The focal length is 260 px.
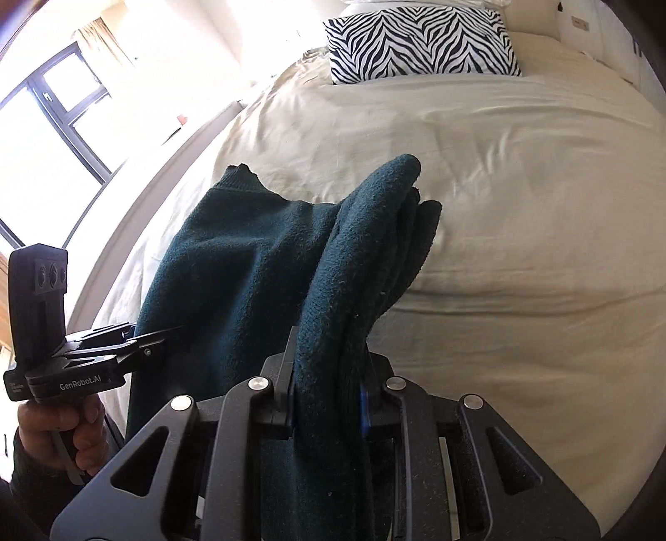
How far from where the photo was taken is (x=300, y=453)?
0.228 ft

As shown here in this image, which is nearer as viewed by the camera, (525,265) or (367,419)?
(367,419)

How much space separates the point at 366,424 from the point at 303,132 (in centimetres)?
54.7

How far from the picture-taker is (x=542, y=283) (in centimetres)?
17.2

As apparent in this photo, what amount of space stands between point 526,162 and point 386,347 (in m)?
0.312

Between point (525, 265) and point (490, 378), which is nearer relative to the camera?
point (490, 378)

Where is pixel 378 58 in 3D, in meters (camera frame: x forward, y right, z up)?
(0.545, 0.159, 0.609)

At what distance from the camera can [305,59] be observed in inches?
44.87

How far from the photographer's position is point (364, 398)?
0.233 feet

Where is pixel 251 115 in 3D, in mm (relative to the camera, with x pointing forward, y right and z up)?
(732, -245, 516)

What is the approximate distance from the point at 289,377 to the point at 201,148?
5.480 ft

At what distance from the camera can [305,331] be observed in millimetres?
89

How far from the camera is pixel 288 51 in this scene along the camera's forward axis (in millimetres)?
1420

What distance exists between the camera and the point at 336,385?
80 mm

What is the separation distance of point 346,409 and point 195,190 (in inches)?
23.73

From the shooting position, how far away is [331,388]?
78mm

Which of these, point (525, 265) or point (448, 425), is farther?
point (525, 265)
